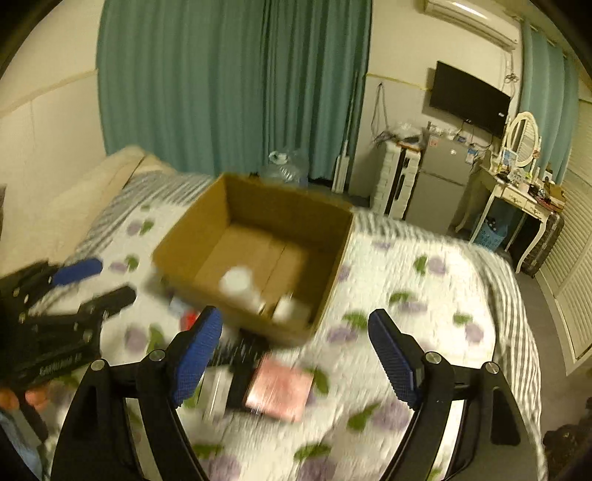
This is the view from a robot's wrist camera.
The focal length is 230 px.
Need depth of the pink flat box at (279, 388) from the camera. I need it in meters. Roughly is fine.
Around 0.22 m.
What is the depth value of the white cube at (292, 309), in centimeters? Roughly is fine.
About 31 cm.
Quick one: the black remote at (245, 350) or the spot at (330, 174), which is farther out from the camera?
Probably the spot at (330, 174).
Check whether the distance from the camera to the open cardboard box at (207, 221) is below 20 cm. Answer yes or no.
No
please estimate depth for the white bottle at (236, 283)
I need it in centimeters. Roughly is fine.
About 24 cm.
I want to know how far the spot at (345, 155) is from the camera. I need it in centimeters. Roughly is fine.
Roughly 193 cm.
